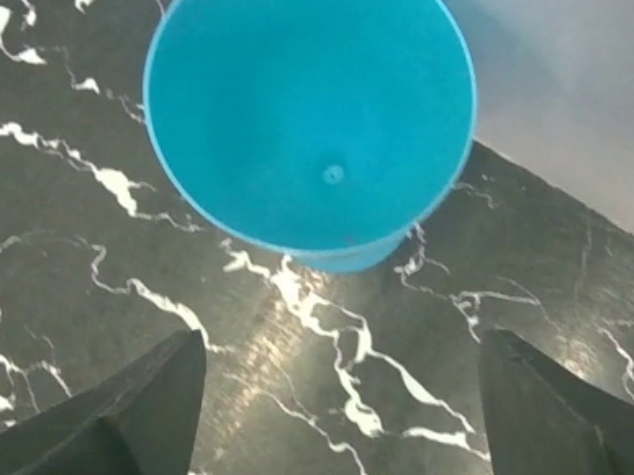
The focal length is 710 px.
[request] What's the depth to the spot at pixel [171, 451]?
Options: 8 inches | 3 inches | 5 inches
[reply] 5 inches
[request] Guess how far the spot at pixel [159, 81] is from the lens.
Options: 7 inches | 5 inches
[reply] 7 inches
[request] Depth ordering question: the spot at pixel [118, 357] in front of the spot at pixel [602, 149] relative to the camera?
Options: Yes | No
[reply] No
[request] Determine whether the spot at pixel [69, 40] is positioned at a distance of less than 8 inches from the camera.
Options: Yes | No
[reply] No
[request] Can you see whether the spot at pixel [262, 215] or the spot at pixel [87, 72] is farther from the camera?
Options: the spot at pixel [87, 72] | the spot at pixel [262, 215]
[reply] the spot at pixel [87, 72]
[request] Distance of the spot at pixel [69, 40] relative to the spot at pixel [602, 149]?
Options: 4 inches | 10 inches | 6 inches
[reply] 10 inches
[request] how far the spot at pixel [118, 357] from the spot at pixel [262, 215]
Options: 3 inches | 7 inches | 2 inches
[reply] 7 inches
